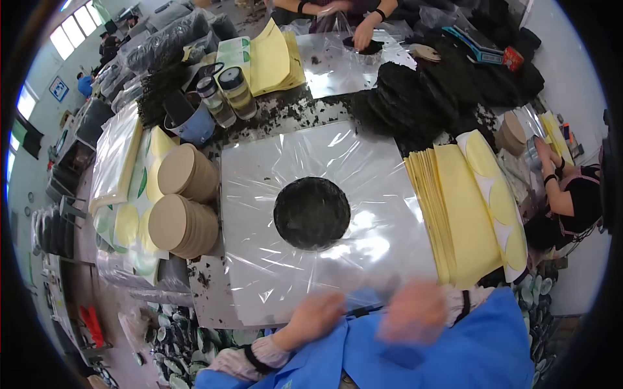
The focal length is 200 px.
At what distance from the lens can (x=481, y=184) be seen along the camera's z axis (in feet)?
1.500

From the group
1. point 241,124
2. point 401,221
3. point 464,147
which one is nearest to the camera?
point 401,221

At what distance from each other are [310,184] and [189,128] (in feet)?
1.340

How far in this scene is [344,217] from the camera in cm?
44.2

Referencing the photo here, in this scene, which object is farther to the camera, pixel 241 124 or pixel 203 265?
pixel 241 124

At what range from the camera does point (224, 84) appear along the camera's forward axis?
0.475 meters

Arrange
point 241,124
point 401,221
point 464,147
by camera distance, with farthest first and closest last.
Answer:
point 241,124, point 464,147, point 401,221

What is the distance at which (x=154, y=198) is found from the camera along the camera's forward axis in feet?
1.342

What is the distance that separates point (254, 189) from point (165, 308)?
1.482m

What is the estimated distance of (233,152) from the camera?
58.3 cm

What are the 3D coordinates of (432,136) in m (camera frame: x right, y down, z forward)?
(0.377, -0.154, 0.536)

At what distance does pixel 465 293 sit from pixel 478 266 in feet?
1.012

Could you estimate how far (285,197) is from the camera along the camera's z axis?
0.464m

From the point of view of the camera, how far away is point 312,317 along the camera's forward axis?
0.293 meters

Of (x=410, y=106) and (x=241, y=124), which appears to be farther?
(x=241, y=124)

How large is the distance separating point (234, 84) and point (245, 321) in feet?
2.145

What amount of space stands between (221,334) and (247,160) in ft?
3.217

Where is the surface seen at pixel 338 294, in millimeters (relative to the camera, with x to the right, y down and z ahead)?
(47, 204, 328)

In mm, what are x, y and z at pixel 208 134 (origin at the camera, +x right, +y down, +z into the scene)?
(-363, -174, 603)

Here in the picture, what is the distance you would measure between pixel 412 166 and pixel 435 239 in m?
0.206

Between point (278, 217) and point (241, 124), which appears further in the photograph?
point (241, 124)

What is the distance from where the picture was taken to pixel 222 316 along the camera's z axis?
0.412m

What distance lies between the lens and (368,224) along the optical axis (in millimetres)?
424
